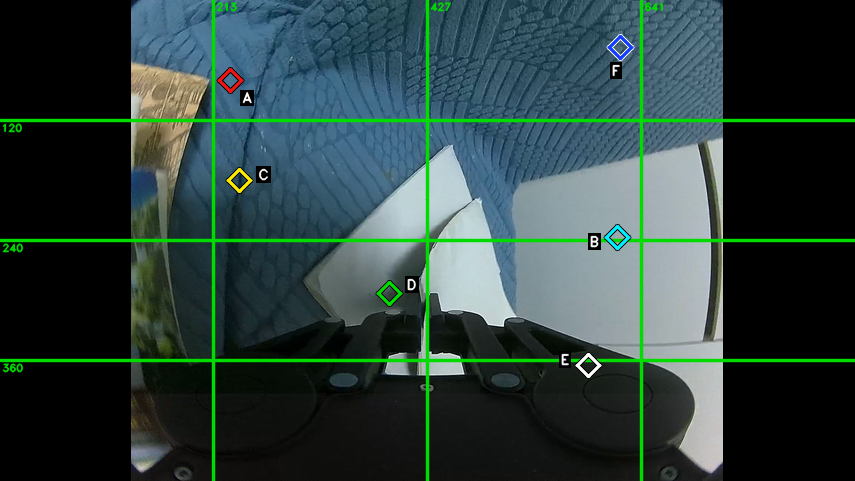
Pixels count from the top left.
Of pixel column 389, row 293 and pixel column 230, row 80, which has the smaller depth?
Pixel column 230, row 80.
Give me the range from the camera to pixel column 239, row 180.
0.113 metres.
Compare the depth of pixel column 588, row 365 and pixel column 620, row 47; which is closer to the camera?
Pixel column 588, row 365.
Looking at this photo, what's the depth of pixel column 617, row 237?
0.362 metres.
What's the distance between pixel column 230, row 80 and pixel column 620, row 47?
0.258 metres.
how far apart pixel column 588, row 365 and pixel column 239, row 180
0.159 metres.
